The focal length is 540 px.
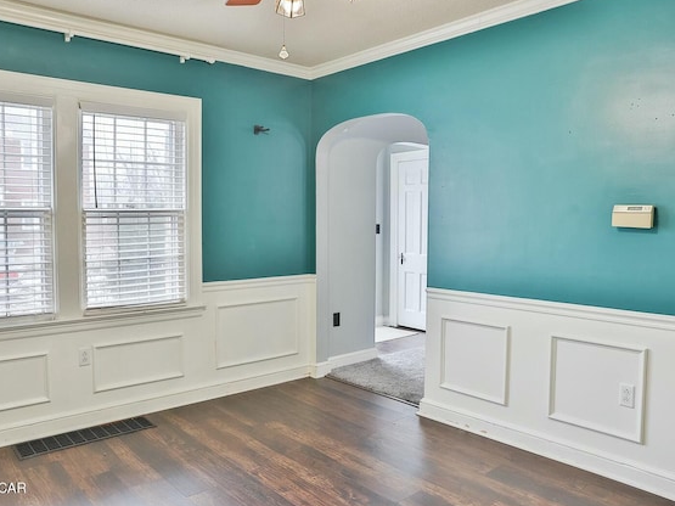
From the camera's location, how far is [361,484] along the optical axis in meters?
2.79

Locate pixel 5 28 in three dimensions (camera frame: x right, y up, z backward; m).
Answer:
(-1.94, 1.31, -3.11)

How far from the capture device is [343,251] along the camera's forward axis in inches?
191

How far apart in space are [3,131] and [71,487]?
2.00 m

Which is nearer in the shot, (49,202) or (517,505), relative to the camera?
(517,505)

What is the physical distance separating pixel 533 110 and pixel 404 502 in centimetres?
226

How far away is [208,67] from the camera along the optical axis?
3.94m

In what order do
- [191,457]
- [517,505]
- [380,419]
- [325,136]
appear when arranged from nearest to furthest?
[517,505]
[191,457]
[380,419]
[325,136]

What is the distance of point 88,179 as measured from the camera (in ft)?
11.1

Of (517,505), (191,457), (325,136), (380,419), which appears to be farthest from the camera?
(325,136)

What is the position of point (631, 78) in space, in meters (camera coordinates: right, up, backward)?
(1.50, 0.89, -2.79)

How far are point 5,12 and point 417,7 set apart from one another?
2.38m

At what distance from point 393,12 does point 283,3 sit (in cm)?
117

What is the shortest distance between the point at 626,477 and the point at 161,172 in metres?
3.32

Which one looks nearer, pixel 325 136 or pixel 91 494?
pixel 91 494

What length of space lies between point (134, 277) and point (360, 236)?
2123 millimetres

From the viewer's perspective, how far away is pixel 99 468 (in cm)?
292

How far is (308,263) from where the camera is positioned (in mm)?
4664

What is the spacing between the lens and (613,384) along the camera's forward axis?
2882 millimetres

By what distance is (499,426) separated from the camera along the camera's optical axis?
337 cm

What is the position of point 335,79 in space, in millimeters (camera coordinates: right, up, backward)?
(-21, 1407, -4391)

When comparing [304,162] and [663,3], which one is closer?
[663,3]

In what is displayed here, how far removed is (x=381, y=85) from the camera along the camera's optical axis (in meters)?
4.03
